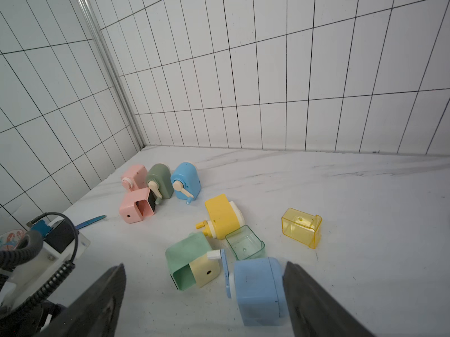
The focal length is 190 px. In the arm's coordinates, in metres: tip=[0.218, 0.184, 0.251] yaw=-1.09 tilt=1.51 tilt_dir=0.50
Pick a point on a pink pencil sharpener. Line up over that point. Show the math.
Pink pencil sharpener: at (136, 208)
Spot straight below the gripper: below the image
Offset right in the image ≈ -0.220 m
Offset up in the image ≈ 0.304 m
Image right, in the arm's axes = (cos(yaw), sin(yaw)) = (cos(-1.09), sin(-1.09)) = (0.462, -0.887)
Image up, in the arm's axes = (-sin(yaw), cos(yaw)) = (0.887, 0.462)
Move = offset right × image right + offset up × image up = -0.220 × (0.462, -0.887) + 0.304 × (0.887, 0.462) = (0.168, 0.336) m
Target = tip + move = (0.218, 0.184) + (0.168, 0.336) = (0.386, 0.520) m
Length of the move = √(0.168² + 0.336²) = 0.376 m
Already lined up (within 0.02 m)? 0.376 ≥ 0.02, so no
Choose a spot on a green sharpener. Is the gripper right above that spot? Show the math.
Green sharpener: at (157, 179)
Spot straight below the gripper: below the image
Offset right in the image ≈ -0.169 m
Offset up in the image ≈ 0.368 m
Image right, in the arm's axes = (cos(yaw), sin(yaw)) = (cos(-1.09), sin(-1.09)) = (0.462, -0.887)
Image up, in the arm's axes = (-sin(yaw), cos(yaw)) = (0.887, 0.462)
Move = offset right × image right + offset up × image up = -0.169 × (0.462, -0.887) + 0.368 × (0.887, 0.462) = (0.248, 0.320) m
Target = tip + move = (0.218, 0.184) + (0.248, 0.320) = (0.466, 0.504) m
Length of the move = √(0.248² + 0.320²) = 0.405 m
Lined up (within 0.02 m)? 0.405 ≥ 0.02, so no
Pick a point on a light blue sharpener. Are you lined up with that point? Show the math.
Light blue sharpener: at (185, 179)
Spot straight below the gripper: below the image
Offset right in the image ≈ -0.087 m
Offset up in the image ≈ 0.340 m
Image right, in the arm's axes = (cos(yaw), sin(yaw)) = (cos(-1.09), sin(-1.09)) = (0.462, -0.887)
Image up, in the arm's axes = (-sin(yaw), cos(yaw)) = (0.887, 0.462)
Move = offset right × image right + offset up × image up = -0.087 × (0.462, -0.887) + 0.340 × (0.887, 0.462) = (0.261, 0.234) m
Target = tip + move = (0.218, 0.184) + (0.261, 0.234) = (0.479, 0.418) m
Length of the move = √(0.261² + 0.234²) = 0.351 m
Lined up (within 0.02 m)? 0.351 ≥ 0.02, so no
